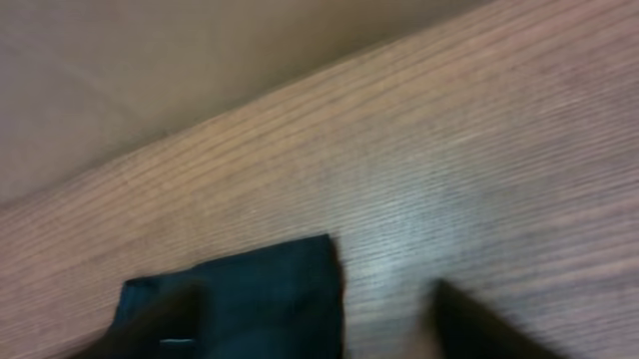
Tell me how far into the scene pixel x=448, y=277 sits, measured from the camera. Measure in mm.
159 mm.
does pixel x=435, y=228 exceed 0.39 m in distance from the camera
No.
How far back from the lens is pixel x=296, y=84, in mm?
228 mm.
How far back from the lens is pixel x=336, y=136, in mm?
204 mm.
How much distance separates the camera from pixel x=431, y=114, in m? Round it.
0.19 m.
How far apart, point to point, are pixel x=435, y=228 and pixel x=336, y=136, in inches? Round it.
3 in.
